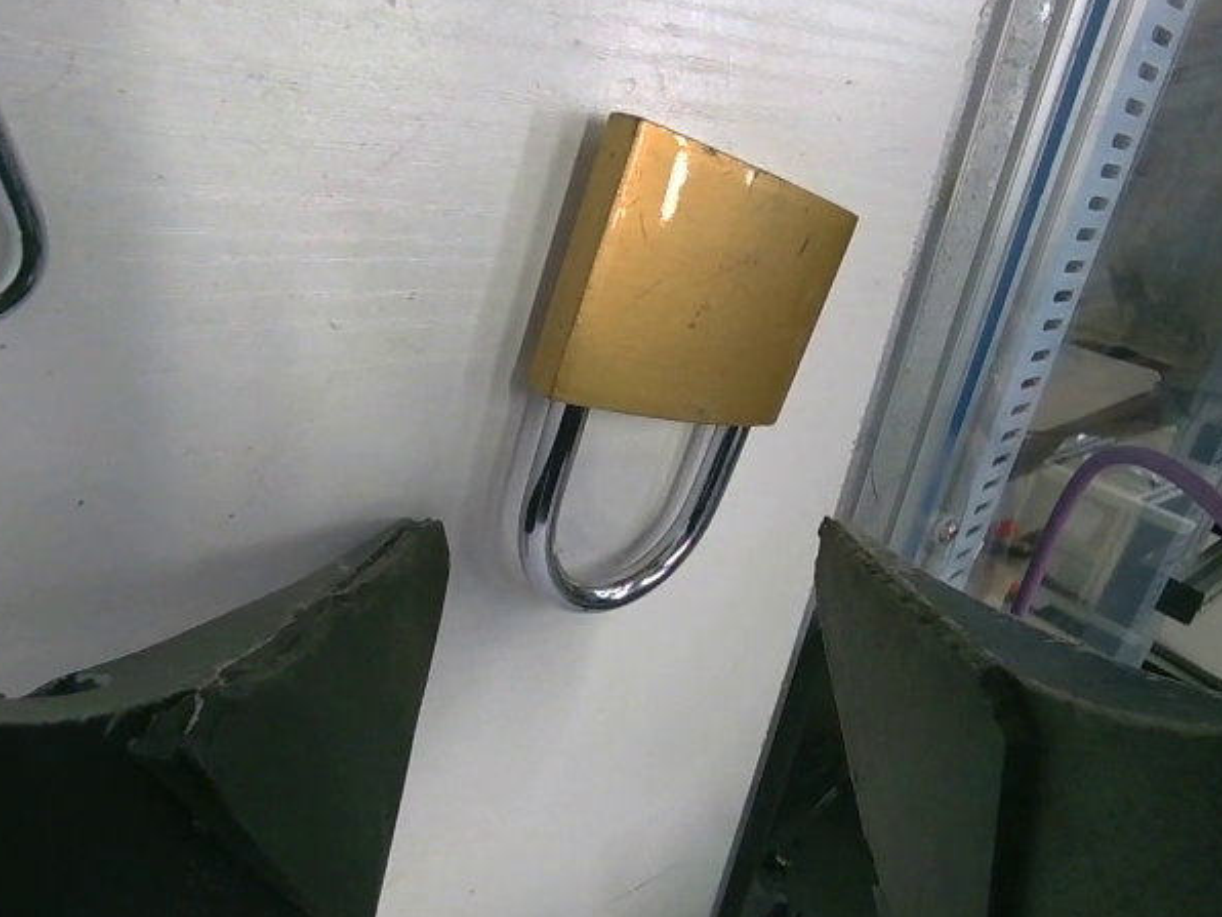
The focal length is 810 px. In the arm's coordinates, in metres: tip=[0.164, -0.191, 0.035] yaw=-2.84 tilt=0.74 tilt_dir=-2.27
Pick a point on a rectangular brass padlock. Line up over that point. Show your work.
Rectangular brass padlock: pixel (696, 277)
Spot straight below the gripper: (572, 495)
Gap right in the image ≈ 0.023 m
Gap up in the image ≈ 0.043 m
Image right, in the arm's axes = (cos(yaw), sin(yaw)) = (cos(-2.84), sin(-2.84)) = (-0.955, -0.297)
Image up, in the arm's axes = (-sin(yaw), cos(yaw)) = (0.297, -0.955)
Move = gap right × image right + gap up × image up = 0.023 × (-0.955, -0.297) + 0.043 × (0.297, -0.955) = (-0.009, -0.048) m
Target = tip + move = (0.164, -0.191) + (-0.009, -0.048) = (0.155, -0.239) m
Distance to move = √((-0.009)² + (-0.048)²) = 0.049 m
Lined up before the move (within 0.02 m)? 0.049 ≥ 0.02, so no
